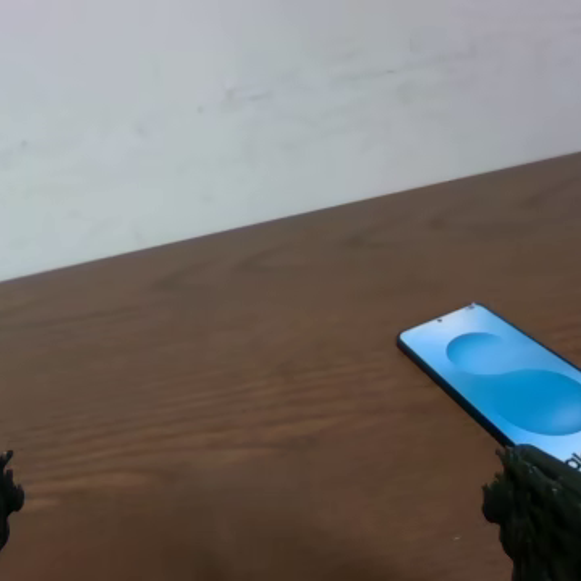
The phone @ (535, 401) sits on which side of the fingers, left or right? Right!
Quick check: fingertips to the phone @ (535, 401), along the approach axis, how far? Still 17.8 centimeters.
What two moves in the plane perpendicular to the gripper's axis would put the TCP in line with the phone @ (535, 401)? You'd move 17.2 centimeters right and 12.1 centimeters down.
